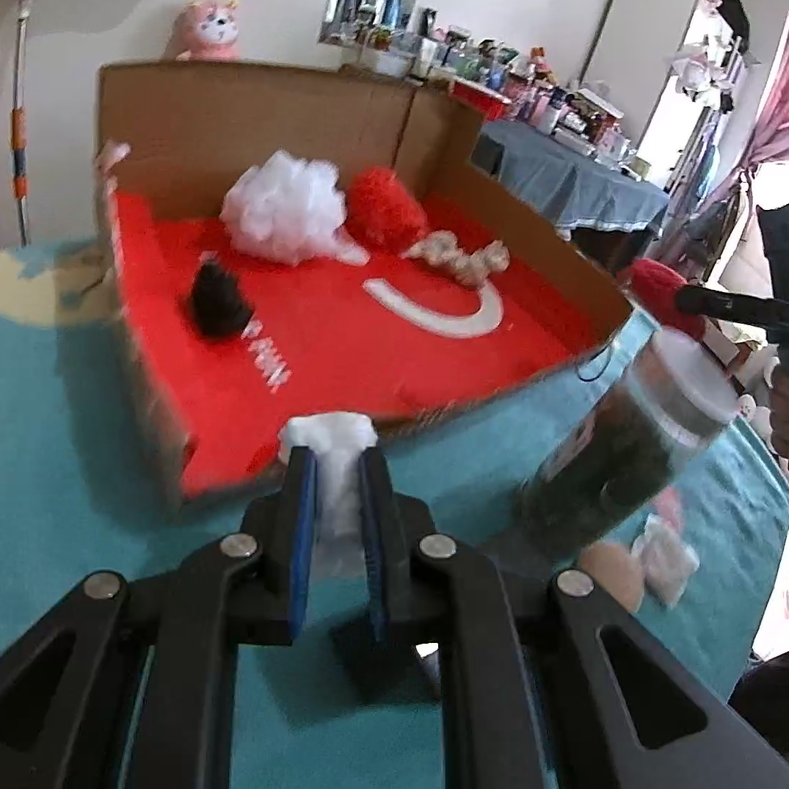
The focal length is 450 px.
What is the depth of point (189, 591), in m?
0.06
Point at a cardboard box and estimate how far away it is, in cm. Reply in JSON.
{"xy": [194, 124], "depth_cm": 30.3}
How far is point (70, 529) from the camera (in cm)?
16.4
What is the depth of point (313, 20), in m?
1.03
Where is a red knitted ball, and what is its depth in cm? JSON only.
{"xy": [385, 216], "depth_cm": 38.0}
